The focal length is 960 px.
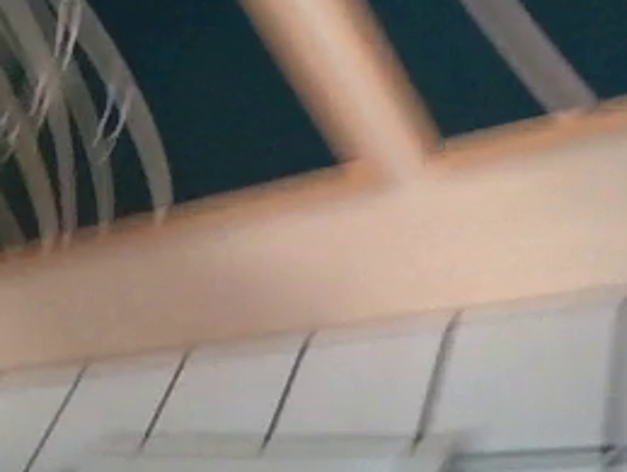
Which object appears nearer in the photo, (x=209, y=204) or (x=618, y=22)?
(x=618, y=22)

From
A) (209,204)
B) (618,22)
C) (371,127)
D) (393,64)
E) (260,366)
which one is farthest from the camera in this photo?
(260,366)

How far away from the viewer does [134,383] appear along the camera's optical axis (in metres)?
0.643

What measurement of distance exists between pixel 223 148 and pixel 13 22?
122 millimetres

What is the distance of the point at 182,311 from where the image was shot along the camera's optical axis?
618mm

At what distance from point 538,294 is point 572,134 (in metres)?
0.109

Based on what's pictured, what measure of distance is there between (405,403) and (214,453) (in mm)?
122

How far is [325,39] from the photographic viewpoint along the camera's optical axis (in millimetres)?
434

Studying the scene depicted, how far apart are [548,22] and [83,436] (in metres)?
0.406

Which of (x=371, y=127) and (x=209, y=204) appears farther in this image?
(x=209, y=204)

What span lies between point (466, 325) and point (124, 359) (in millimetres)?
267

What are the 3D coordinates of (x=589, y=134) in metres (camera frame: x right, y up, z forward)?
(0.123, 0.045, 0.424)

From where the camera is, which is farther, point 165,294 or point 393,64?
point 165,294

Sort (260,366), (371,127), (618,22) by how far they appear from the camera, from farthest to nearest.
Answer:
(260,366)
(371,127)
(618,22)

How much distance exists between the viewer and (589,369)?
454 millimetres

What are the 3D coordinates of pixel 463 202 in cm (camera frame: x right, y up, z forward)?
(7.5, 1.7, 47.7)

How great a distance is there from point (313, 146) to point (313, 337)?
0.477ft

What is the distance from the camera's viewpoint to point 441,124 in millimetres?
447

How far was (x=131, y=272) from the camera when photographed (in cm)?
60.5

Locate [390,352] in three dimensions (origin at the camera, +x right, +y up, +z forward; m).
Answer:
(0.044, -0.065, 0.535)

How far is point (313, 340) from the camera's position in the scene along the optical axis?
0.579 metres

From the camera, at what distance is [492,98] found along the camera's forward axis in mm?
429

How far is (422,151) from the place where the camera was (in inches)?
18.20
